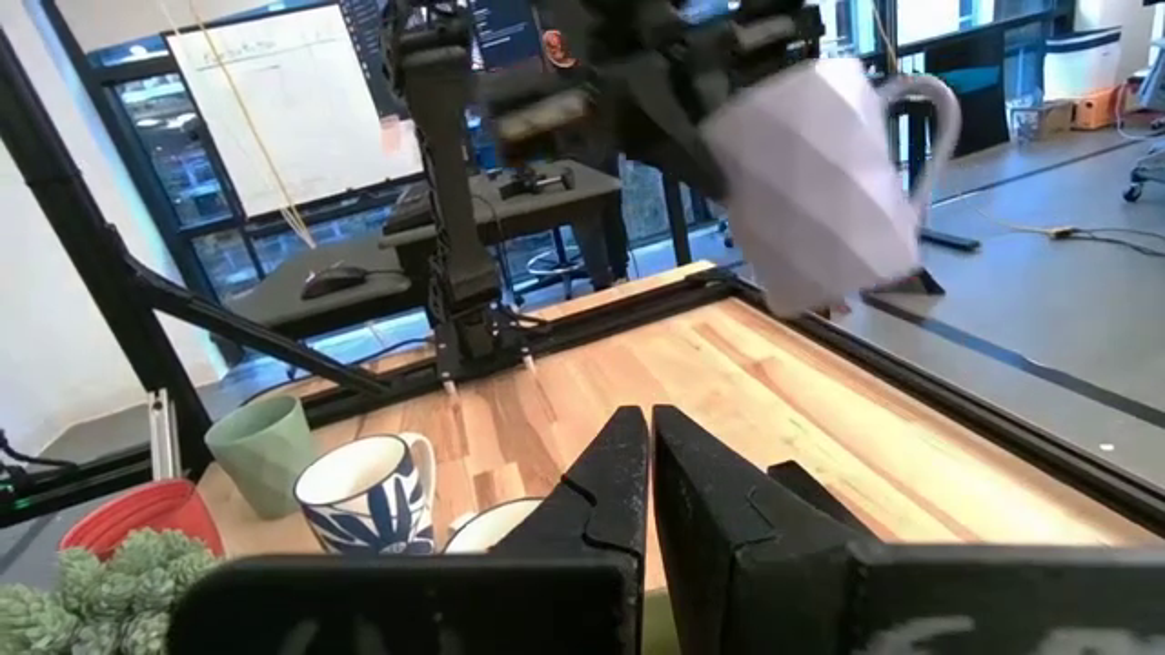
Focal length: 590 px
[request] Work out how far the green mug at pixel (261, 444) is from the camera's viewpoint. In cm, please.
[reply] 55.1 centimetres
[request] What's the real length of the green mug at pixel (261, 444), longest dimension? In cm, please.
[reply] 12.0 centimetres
